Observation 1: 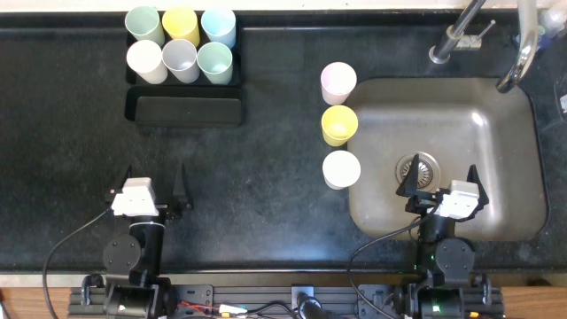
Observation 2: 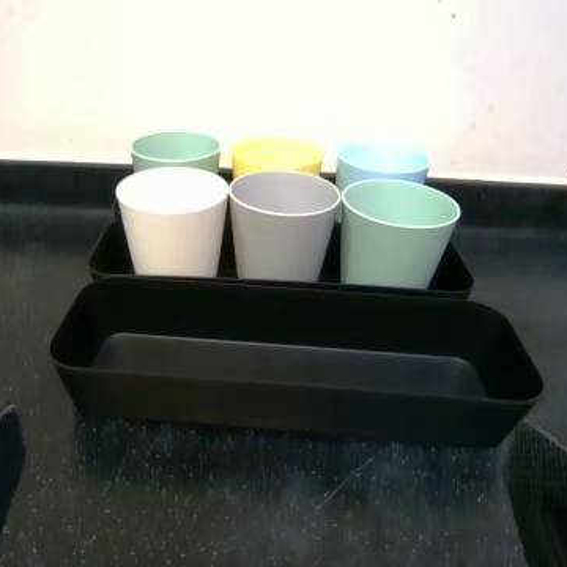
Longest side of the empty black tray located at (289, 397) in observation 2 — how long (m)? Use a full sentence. Measured end to end, the empty black tray located at (289, 397) in observation 2 is approximately 0.263 meters.
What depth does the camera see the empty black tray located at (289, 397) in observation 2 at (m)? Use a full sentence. The depth at the empty black tray located at (289, 397) in observation 2 is 0.265 meters.
